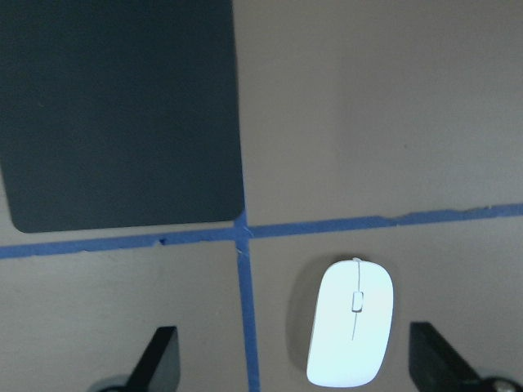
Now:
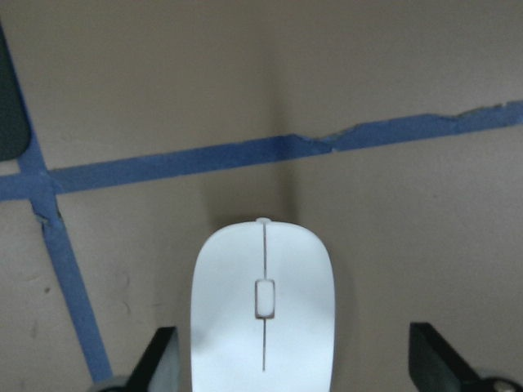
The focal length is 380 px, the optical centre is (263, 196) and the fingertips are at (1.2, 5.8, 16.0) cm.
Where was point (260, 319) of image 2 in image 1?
[354, 312]
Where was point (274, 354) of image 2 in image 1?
[359, 331]
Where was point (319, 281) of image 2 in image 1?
[386, 294]
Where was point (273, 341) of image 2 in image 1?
[359, 324]
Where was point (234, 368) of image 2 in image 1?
[336, 337]
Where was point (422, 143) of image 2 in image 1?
[444, 224]
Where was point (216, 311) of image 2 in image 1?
[330, 306]
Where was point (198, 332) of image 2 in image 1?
[319, 317]
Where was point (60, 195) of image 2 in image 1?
[251, 239]
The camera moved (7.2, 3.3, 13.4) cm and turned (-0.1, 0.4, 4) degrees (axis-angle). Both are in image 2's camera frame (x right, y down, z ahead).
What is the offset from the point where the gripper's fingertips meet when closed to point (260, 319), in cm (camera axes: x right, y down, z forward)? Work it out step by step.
Match in image 1: (354, 312)
Lens distortion: small
Corrected for the turn = (354, 312) rotated by (0.1, -0.4, -4) degrees = (359, 305)
Disparity in x = 359 − 260 = 99 px
Pixels from centre = 359 − 263 = 96 px
Depth = (focal length × move right − pixels from centre × move ahead) / disparity = (380 × 7.2 − 96 × 13.4) / 99 = (2736 − 1286.4) / 99 = 1449.6 / 99 = 14.6 cm
Right of the camera = (x − centre x) × depth / focal length = (260 − 263) × 14.6 / 380 = -0.1 cm
Down from the camera = (y − centre y) × depth / focal length = (319 − 196) × 14.6 / 380 = 4.7 cm
Offset = (right, down, depth) − fingertips = (-0.1, 4.7, 14.6) − (1.2, 5.8, 16.0) = (-1.3, -1.1, -1.4) cm
Between the fingers? maybe
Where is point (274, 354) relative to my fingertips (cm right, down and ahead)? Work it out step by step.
Match in image 1: (359, 331)
Lens distortion: small
Corrected for the turn = (359, 331) rotated by (0.1, -0.4, -4) degrees = (365, 323)
Disparity in x = 365 − 274 = 91 px
Pixels from centre = 365 − 263 = 102 px
Depth = (focal length × move right − pixels from centre × move ahead) / disparity = (380 × 7.2 − 102 × 13.4) / 91 = (2736 − 1366.8) / 91 = 1369.2 / 91 = 15.0 cm
Right of the camera = (x − centre x) × depth / focal length = (274 − 263) × 15.0 / 380 = 0.4 cm
Down from the camera = (y − centre y) × depth / focal length = (354 − 196) × 15.0 / 380 = 6.2 cm
Offset = (right, down, depth) − fingertips = (0.4, 6.2, 15.0) − (1.2, 5.8, 16.0) = (-0.8, 0.4, -1.0) cm
Between the fingers? yes
